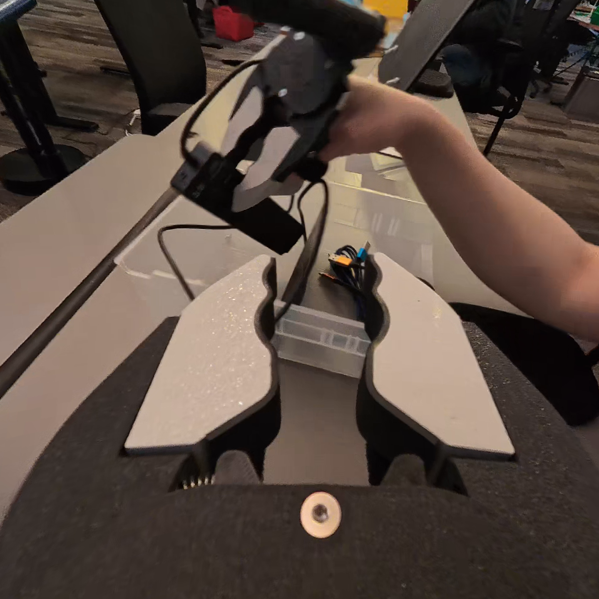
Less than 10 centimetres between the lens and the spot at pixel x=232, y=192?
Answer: No.
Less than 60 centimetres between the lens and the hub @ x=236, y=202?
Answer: Yes.
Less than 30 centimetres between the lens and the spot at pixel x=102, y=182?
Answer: No.
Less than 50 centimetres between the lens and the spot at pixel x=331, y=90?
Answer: Yes.
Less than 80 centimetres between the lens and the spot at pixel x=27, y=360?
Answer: Yes.
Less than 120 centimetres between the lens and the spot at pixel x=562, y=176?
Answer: No.
